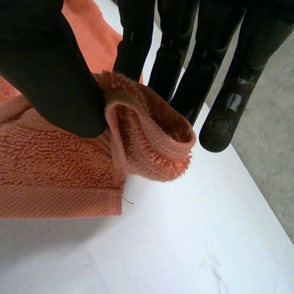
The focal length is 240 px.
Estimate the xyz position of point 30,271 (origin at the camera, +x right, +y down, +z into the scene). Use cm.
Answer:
(-8.3, 8.9, 17.0)

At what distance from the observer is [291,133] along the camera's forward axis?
0.587 m

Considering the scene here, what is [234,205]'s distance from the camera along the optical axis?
0.471 metres

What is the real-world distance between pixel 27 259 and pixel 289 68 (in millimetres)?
635

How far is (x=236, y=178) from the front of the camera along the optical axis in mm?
555

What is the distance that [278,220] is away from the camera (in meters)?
0.633

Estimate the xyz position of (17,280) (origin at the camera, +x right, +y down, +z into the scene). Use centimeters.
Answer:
(-8.8, 9.1, 16.1)

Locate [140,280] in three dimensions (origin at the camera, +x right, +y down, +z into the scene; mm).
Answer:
(-6, 129, 232)

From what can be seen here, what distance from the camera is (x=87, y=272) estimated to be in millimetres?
199

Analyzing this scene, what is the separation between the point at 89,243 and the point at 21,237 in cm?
5.8

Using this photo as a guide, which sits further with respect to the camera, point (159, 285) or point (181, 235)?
point (181, 235)

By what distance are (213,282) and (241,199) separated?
244 millimetres

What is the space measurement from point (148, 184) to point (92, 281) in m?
0.140

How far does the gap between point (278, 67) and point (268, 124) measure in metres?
0.138

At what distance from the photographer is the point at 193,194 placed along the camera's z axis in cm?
38.0

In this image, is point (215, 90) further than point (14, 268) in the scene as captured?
Yes

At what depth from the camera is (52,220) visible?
0.656 feet

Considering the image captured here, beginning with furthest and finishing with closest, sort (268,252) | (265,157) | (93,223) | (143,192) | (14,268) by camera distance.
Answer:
(265,157)
(268,252)
(143,192)
(93,223)
(14,268)

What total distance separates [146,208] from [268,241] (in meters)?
0.361

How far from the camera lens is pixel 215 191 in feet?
1.447

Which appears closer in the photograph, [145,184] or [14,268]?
[14,268]

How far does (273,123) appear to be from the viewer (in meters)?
0.604

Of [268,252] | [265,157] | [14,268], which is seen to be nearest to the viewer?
[14,268]
